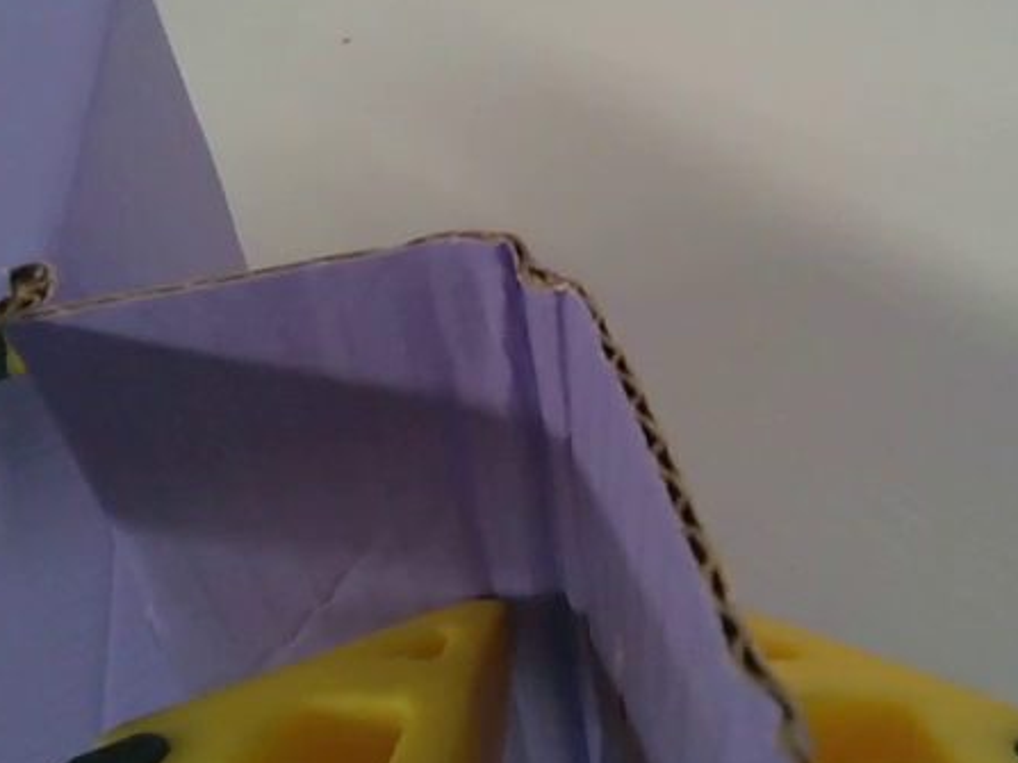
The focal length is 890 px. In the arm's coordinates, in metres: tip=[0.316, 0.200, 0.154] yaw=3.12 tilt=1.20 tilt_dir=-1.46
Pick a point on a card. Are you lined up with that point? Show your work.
Card: pixel (315, 438)
Going straight down, the gripper lands at: (605, 639)
Offset right in the image: about -0.024 m
Offset up in the image: about 0.016 m
Image right, in the arm's axes = (cos(yaw), sin(yaw)) = (cos(3.12), sin(3.12)) = (-1.000, 0.022)
Image up, in the arm's axes = (-sin(yaw), cos(yaw)) = (-0.022, -1.000)
Move = offset right * image right + offset up * image up = -0.024 * (-1.000, 0.022) + 0.016 * (-0.022, -1.000) = (0.024, -0.017) m
Target = tip + move = (0.316, 0.200) + (0.024, -0.017) = (0.340, 0.183) m
Distance to move = sqrt(0.024^2 + (-0.017)^2) = 0.029 m
Lined up (within 0.02 m)? 0.029 >= 0.02, so no
